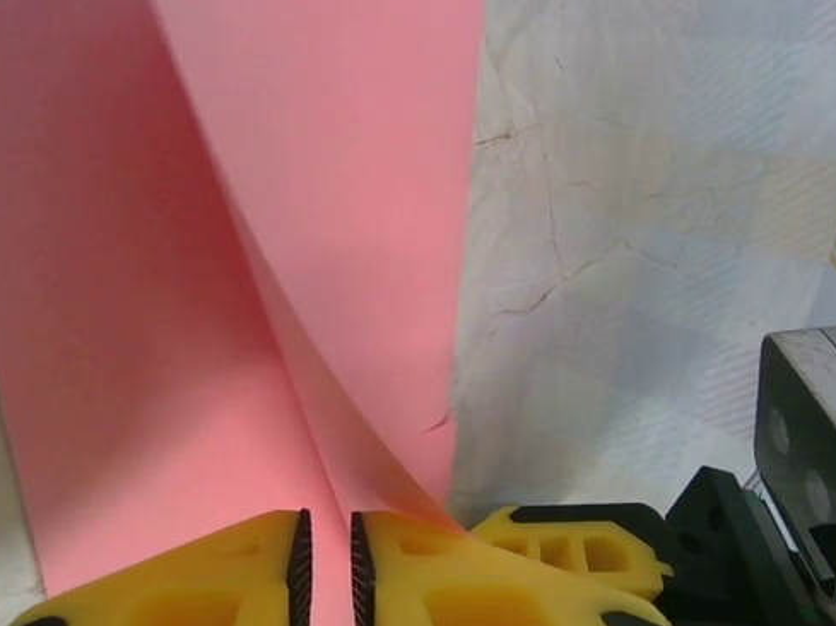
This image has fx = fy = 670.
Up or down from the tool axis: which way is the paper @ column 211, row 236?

Up

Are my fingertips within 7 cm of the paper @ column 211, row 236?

Yes

